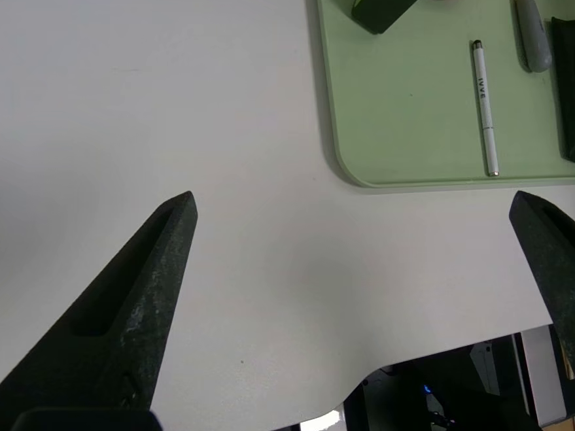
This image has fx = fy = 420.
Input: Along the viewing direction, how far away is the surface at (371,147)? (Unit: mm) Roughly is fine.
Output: Approximately 352 mm.
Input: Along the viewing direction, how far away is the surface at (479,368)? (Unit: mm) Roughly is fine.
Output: Approximately 484 mm.
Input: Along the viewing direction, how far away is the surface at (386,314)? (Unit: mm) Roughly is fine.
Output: Approximately 342 mm.
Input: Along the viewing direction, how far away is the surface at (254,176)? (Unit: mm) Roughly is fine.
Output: Approximately 317 mm.
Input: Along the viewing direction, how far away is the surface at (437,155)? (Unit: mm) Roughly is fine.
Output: Approximately 376 mm.
